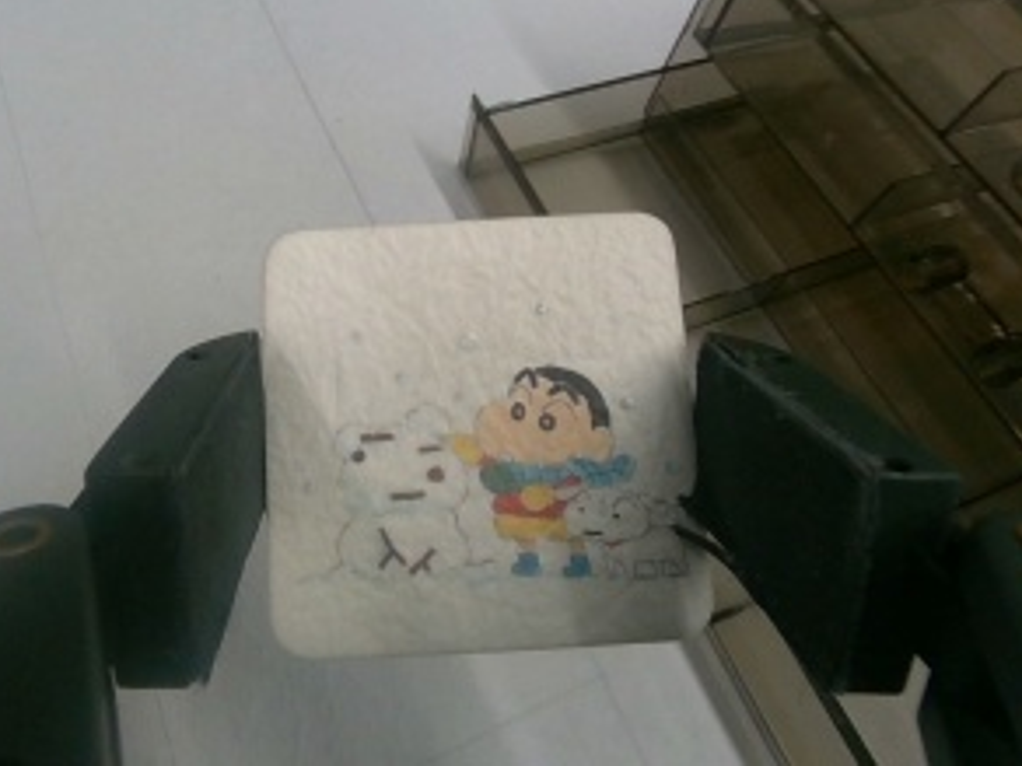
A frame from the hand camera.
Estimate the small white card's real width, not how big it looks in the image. About 0.05 m.
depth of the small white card About 0.09 m.
